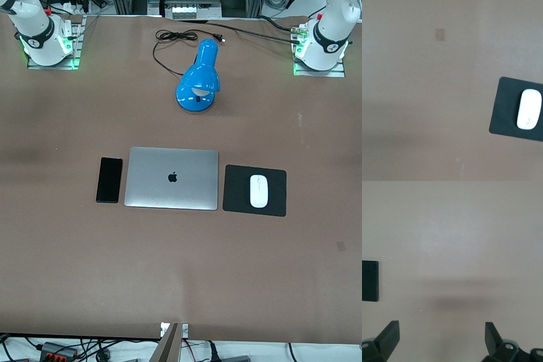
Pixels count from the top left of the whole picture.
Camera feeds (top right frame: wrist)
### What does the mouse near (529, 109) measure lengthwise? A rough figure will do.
11 centimeters

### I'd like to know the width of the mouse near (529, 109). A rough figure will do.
6 centimeters

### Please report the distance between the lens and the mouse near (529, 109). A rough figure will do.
55 centimeters

